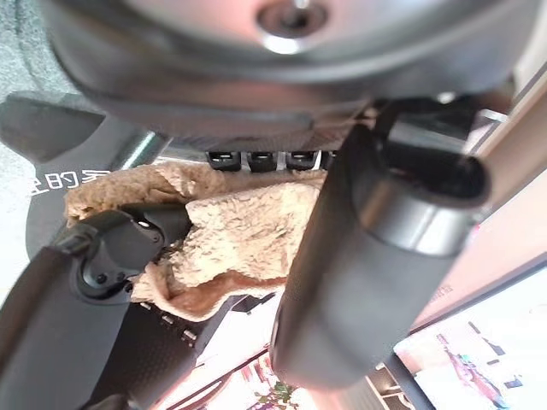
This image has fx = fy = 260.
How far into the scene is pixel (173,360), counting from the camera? That's 0.148 m.
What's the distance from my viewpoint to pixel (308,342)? Depth: 0.072 m.
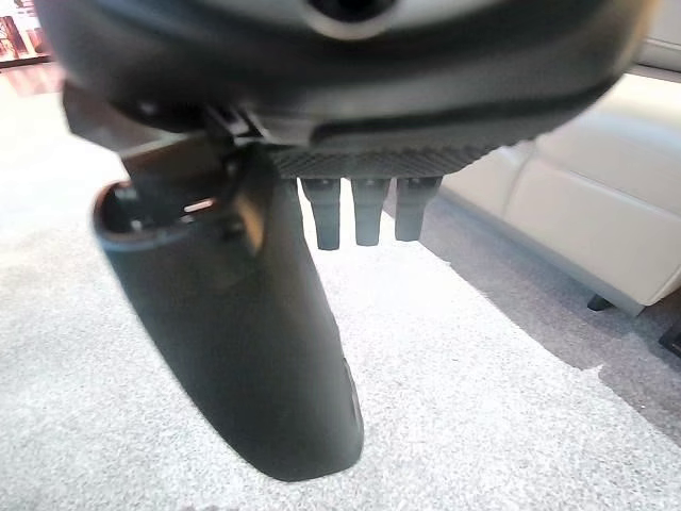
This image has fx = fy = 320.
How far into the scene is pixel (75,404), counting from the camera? That's 0.470 m.
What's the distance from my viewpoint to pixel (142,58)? Depth: 0.047 m.
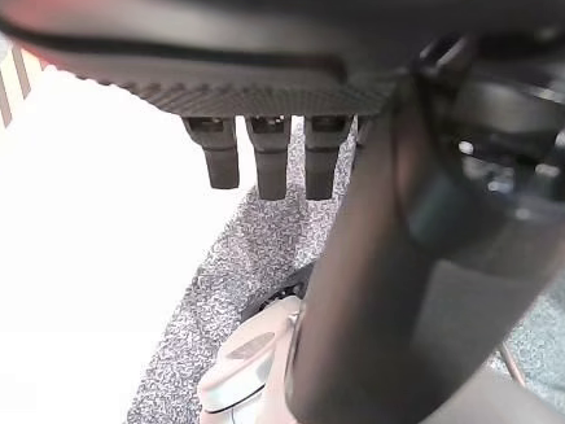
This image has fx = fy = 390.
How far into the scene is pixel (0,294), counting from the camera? That's 0.599 m.
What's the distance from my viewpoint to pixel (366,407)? Depth: 0.103 m.
